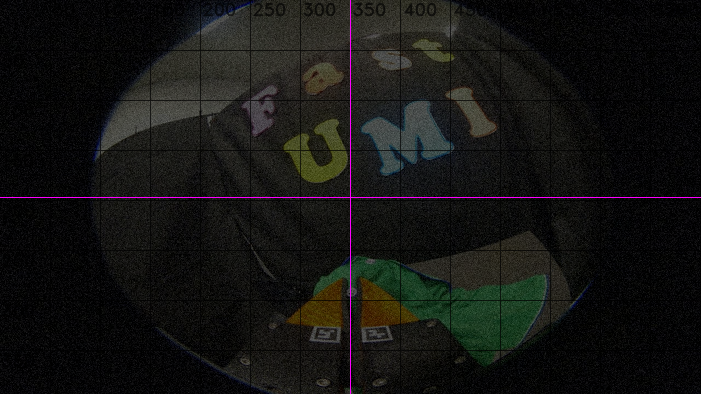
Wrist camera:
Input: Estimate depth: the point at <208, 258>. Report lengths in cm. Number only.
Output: 68
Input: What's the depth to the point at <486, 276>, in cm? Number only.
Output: 22
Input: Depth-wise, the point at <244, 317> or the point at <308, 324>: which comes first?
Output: point at <308, 324>
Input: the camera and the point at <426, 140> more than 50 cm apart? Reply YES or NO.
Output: YES
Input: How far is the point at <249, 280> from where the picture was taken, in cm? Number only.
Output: 51
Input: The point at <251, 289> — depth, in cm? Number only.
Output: 81
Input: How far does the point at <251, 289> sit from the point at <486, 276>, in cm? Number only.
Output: 111
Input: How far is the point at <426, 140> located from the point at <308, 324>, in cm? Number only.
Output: 83
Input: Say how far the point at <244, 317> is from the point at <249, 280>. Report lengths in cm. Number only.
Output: 55
